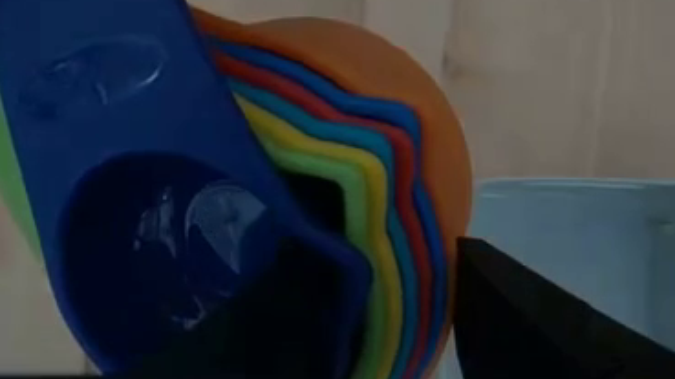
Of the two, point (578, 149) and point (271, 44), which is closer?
point (271, 44)

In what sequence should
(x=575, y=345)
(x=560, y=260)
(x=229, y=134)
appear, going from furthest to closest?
(x=560, y=260) → (x=229, y=134) → (x=575, y=345)

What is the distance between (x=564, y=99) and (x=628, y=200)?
6.5cm

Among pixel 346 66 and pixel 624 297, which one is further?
pixel 624 297

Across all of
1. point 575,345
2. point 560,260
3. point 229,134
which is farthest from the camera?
point 560,260

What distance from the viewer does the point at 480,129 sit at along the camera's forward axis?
335 millimetres

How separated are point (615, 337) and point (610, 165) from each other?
296mm

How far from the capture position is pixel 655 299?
1.074ft

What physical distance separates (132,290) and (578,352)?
79mm

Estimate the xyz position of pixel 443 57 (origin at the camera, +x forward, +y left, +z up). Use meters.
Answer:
(0.332, -0.060, 0.075)

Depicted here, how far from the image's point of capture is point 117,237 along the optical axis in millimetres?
107

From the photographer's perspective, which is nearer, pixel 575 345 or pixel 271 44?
pixel 575 345

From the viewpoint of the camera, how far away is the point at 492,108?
334mm

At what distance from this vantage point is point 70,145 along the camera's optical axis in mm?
94

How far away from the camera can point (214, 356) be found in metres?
0.063

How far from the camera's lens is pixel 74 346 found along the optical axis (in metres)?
0.339

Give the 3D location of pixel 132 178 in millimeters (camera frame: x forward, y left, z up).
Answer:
(100, 35, 2)

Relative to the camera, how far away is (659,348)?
6.5 cm

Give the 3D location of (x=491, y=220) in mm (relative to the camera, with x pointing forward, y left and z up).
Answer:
(326, -84, -17)

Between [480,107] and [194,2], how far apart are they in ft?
0.564

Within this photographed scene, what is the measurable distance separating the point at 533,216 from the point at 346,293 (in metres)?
0.258

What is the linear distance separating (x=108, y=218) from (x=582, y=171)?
0.293m

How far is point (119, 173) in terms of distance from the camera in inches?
3.84
